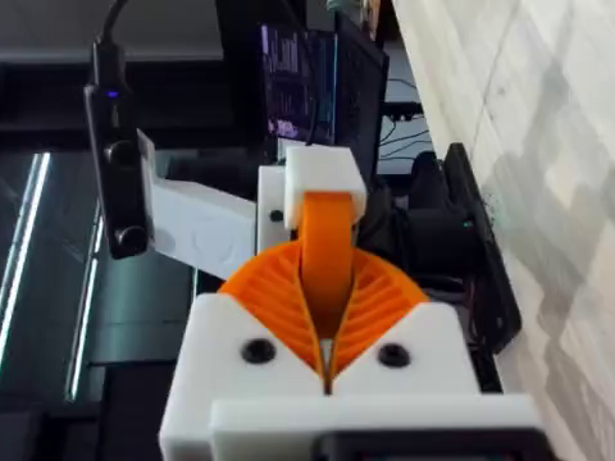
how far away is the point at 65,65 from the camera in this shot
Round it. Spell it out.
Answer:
three hundred forty-three centimetres
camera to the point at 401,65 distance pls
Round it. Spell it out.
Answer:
two hundred thirty-nine centimetres
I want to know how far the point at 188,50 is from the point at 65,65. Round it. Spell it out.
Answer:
eighty-nine centimetres
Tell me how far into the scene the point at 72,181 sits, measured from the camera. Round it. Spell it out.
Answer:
three hundred fourteen centimetres
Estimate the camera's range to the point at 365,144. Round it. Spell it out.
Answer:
one hundred two centimetres
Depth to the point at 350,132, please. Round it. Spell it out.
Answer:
one hundred twelve centimetres
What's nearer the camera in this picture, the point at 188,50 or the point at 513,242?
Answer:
the point at 513,242
